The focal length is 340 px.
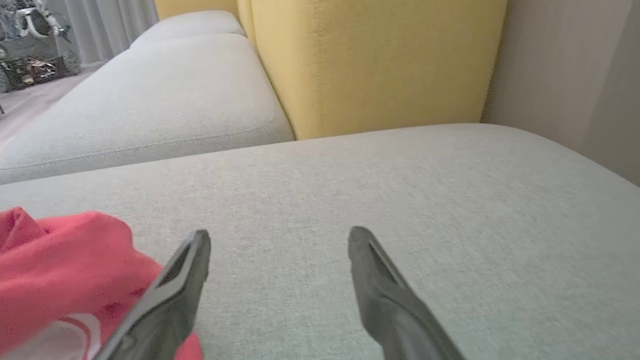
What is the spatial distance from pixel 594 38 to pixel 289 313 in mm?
491

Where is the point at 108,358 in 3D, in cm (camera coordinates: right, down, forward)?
(-4.1, 3.4, 5.8)

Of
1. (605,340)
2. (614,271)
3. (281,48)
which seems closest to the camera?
(605,340)

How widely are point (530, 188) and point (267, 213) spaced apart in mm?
235

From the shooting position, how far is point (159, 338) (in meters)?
0.068

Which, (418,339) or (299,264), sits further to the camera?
(299,264)

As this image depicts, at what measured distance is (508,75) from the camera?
1.891 feet

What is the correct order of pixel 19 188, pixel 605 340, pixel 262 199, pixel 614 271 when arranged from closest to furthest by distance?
pixel 605 340 < pixel 614 271 < pixel 262 199 < pixel 19 188

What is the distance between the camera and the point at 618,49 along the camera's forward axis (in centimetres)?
43.3

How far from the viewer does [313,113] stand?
58.0cm

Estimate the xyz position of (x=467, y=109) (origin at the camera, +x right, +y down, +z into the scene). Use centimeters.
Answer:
(23.8, -11.3, 60.7)

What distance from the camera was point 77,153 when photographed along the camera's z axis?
0.539 metres

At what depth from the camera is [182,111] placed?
61.7 centimetres

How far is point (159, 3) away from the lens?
99.53 inches

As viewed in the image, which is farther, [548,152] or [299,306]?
[548,152]

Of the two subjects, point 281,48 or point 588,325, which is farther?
point 281,48

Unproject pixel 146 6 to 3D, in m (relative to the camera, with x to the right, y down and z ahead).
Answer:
(-1.639, -1.645, 3.183)

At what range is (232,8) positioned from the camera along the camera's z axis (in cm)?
253.0

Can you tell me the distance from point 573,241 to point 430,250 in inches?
4.09

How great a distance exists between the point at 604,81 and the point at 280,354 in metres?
0.498

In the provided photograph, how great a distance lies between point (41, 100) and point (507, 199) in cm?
285.6

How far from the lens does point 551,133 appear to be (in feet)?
1.734

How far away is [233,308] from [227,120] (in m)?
0.459
